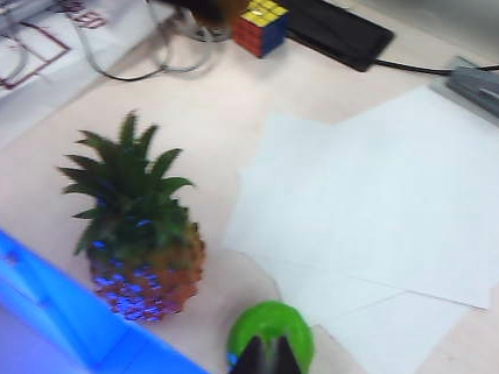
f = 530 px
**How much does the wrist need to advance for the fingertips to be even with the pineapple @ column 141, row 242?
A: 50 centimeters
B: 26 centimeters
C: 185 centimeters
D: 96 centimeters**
B

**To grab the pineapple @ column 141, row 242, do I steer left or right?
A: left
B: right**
A

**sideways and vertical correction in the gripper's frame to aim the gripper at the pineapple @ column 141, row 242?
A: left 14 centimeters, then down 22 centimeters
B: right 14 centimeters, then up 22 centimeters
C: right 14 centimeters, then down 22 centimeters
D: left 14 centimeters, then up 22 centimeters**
A

